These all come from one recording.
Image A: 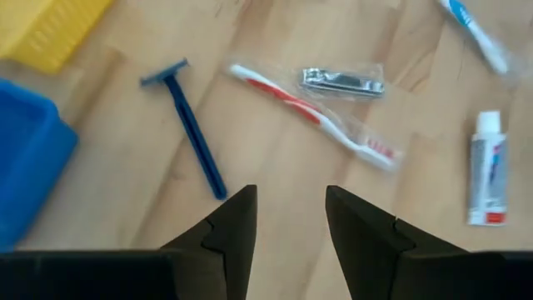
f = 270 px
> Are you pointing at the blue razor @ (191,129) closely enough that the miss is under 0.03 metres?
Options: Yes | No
No
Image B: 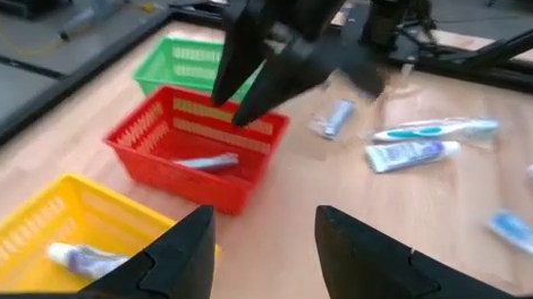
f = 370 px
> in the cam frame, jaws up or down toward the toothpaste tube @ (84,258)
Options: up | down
down
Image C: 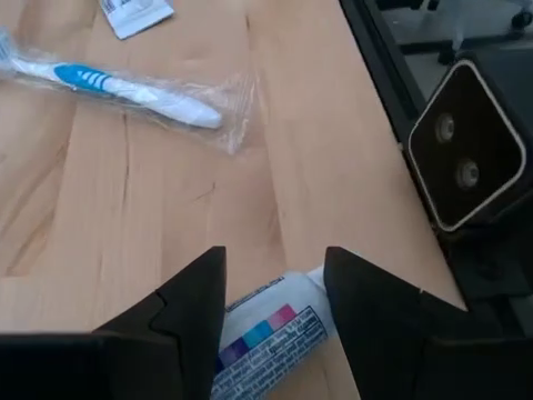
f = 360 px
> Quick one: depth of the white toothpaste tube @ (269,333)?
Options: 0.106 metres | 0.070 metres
0.106 metres
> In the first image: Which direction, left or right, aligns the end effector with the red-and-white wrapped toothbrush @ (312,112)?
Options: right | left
right
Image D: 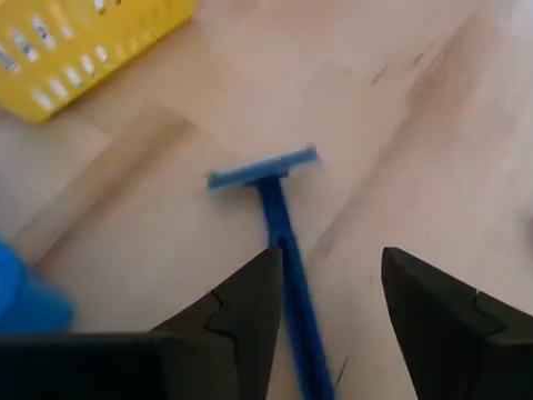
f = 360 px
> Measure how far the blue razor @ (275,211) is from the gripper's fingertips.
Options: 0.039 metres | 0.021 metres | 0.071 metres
0.039 metres
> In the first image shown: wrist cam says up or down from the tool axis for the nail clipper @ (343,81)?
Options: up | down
up
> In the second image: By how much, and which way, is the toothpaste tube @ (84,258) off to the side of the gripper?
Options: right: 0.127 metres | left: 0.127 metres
left: 0.127 metres
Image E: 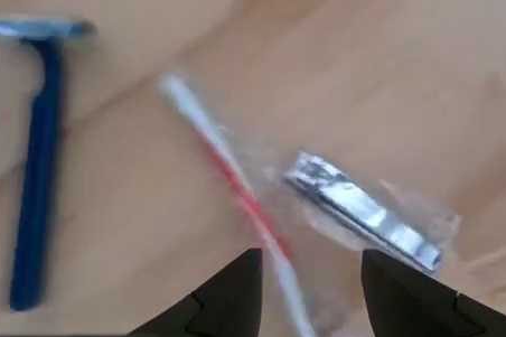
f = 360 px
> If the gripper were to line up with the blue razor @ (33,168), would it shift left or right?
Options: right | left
left
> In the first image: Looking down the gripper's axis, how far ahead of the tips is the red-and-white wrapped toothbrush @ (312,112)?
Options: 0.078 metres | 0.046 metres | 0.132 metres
0.132 metres
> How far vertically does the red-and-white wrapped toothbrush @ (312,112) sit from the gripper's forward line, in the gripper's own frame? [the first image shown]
Up: 0.008 metres.
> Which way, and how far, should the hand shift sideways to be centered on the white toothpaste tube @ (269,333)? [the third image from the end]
Left: 0.003 metres.
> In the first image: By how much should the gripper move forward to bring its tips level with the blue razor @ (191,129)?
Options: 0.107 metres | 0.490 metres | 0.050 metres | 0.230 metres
0.107 metres
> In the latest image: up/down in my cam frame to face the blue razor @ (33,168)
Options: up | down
up
